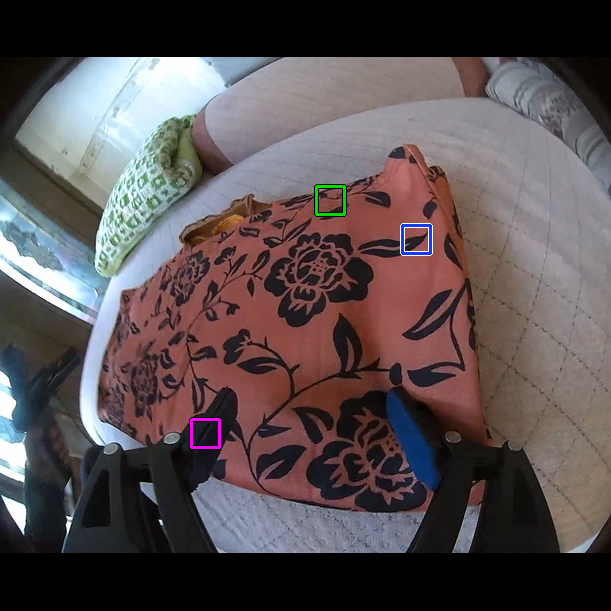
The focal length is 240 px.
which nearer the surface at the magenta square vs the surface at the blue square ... the surface at the magenta square
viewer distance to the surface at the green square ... 0.172 m
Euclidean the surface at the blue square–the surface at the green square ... 0.088 m
